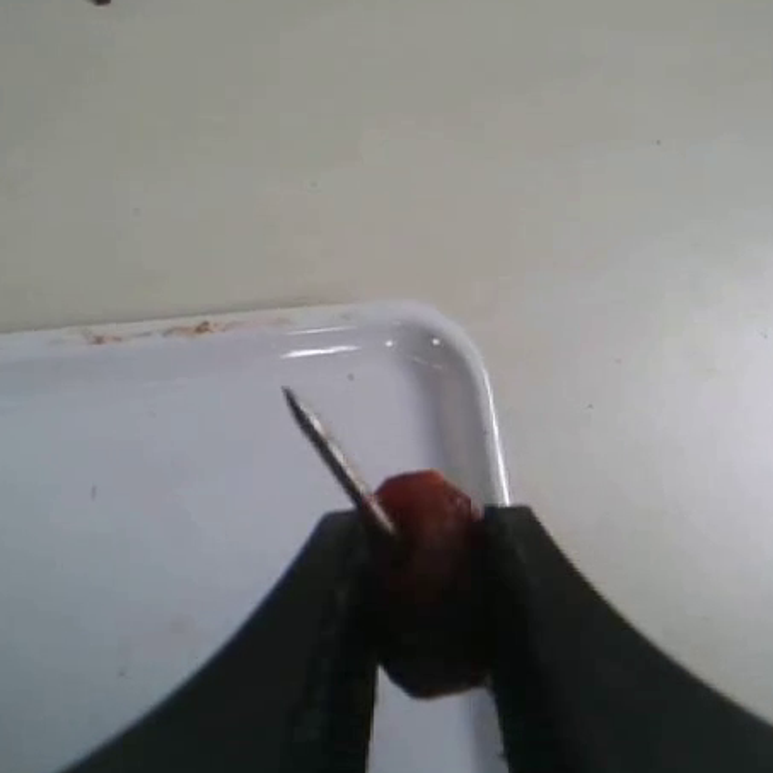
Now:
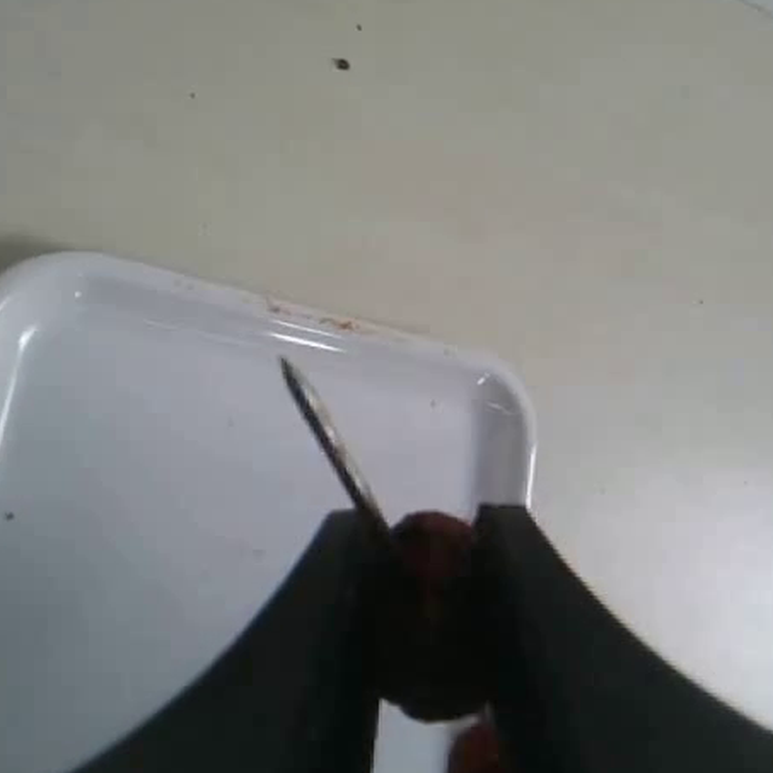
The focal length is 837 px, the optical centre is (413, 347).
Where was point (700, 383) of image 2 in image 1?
[675, 240]
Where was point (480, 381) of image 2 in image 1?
[398, 334]
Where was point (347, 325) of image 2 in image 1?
[202, 327]
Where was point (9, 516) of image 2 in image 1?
out of view
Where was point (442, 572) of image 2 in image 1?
moved
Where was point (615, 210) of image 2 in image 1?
[514, 69]
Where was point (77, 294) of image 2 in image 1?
out of view
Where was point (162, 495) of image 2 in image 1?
[31, 601]
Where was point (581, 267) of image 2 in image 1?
[489, 153]
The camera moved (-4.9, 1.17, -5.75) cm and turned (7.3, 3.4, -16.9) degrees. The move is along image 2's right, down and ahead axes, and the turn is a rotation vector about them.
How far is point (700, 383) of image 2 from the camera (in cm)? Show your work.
In image 1: (675, 240)
Lens distortion: small
Without the rotation = (675, 240) rotated by (-7.3, -3.4, 16.9) degrees = (625, 418)
Shift in x = 625 − 700 = -75 px
Pixels from centre = 625 − 413 = 212 px
Depth = (focal length × move right − pixels from centre × move ahead) ÷ shift = (837 × (-4.9) − 212 × (-5.75)) ÷ (-75) = (-4101.3 − (-1219)) ÷ (-75) = -2882.3 ÷ (-75) = 38.4 cm
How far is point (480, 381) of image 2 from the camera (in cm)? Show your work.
In image 1: (398, 334)
Lens distortion: small
Without the rotation = (398, 334) rotated by (-7.3, -3.4, 16.9) degrees = (337, 428)
Shift in x = 337 − 480 = -143 px
Pixels from centre = 337 − 413 = -76 px
Depth = (focal length × move right − pixels from centre × move ahead) ÷ shift = (837 × (-4.9) − (-76) × (-5.75)) ÷ (-143) = (-4101.3 − 437) ÷ (-143) = -4538.3 ÷ (-143) = 31.7 cm
